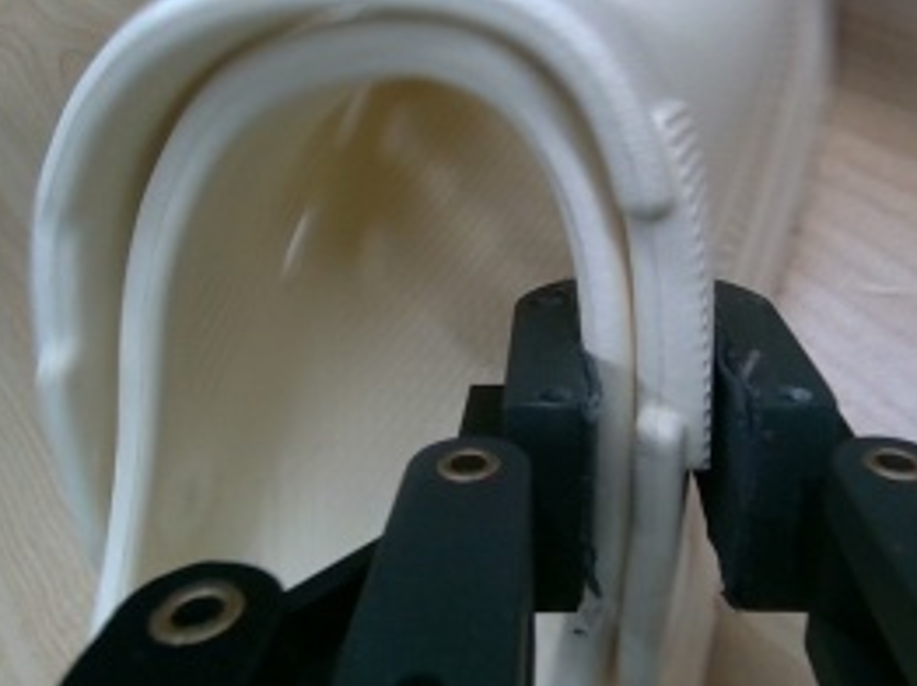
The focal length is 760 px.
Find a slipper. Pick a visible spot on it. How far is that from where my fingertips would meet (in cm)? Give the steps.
Where the fingertips would meet: at (636, 348), depth ≈ 11.2 cm
Slipper: at (292, 341), depth ≈ 15.9 cm
Ahead = object depth - fingertip depth = 15.9 - 11.2 = 4.7 cm
Right of the fingertips ≈ -6.8 cm
Down from the fingertips ≈ 0.1 cm
Distance = √(ahead² + right² + down²) = √(4.7² + (-6.8)² + 0.1²) = 8.3 cm
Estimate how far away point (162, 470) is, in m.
0.11
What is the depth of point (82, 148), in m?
0.09
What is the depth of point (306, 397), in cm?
16.6
